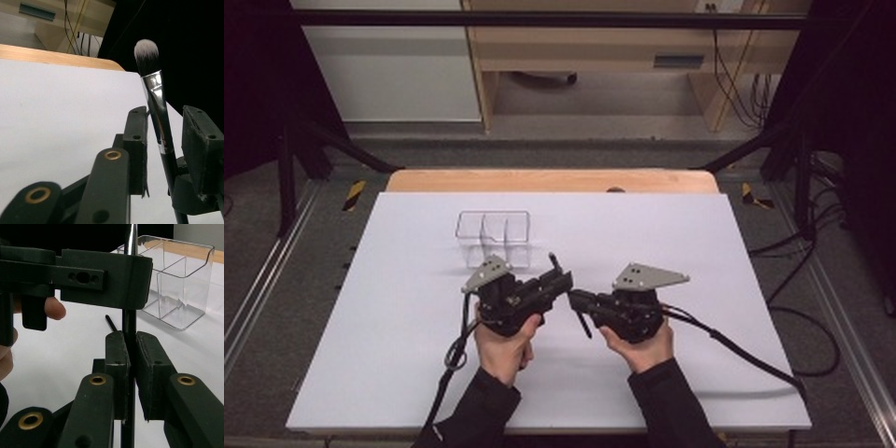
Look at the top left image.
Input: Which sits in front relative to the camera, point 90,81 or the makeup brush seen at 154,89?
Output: makeup brush seen at 154,89
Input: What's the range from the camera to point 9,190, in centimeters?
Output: 21.3
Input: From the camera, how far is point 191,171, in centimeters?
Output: 9.9
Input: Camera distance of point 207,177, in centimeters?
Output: 7.4
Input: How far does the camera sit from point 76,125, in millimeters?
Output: 323
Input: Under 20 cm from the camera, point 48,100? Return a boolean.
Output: false
